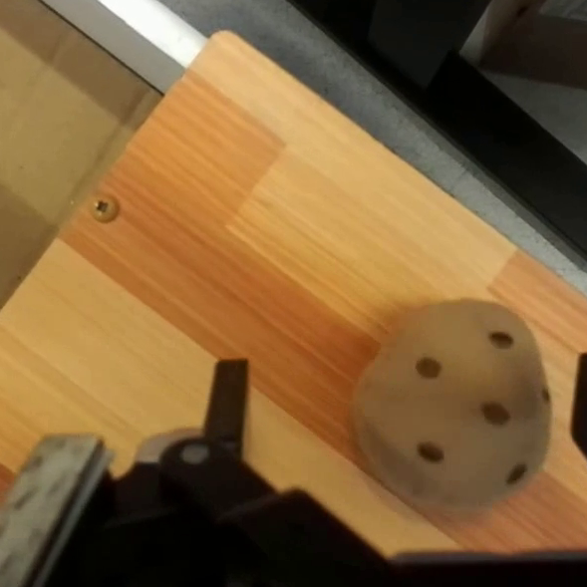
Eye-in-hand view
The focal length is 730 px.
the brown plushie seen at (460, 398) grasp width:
55 millimetres
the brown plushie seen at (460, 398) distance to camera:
198 millimetres
